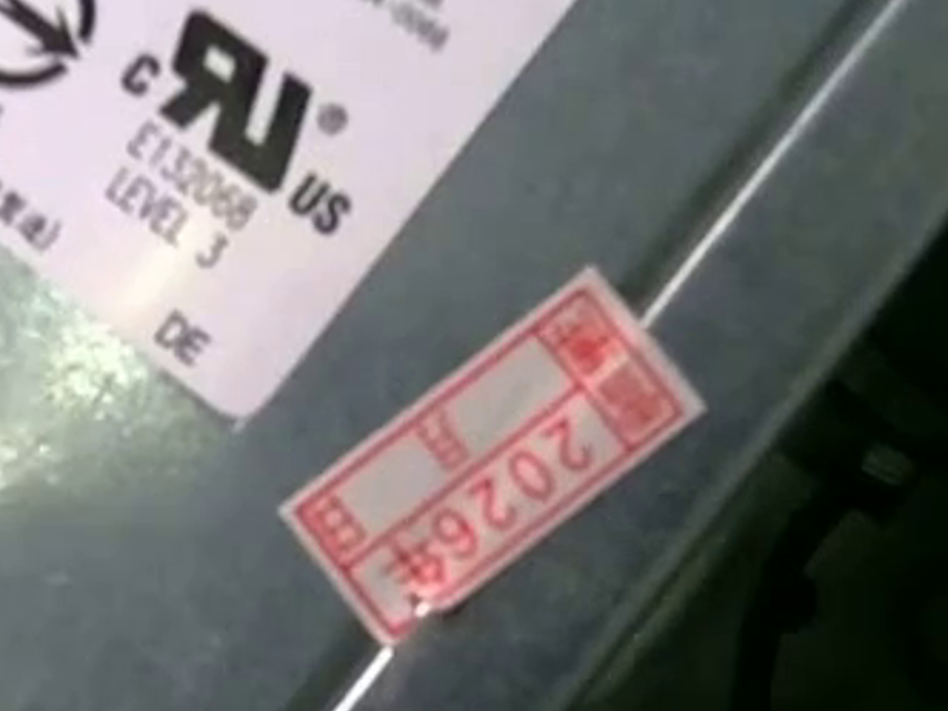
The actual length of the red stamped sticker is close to 15 millimeters.
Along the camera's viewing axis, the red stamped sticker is 42 millimeters out.
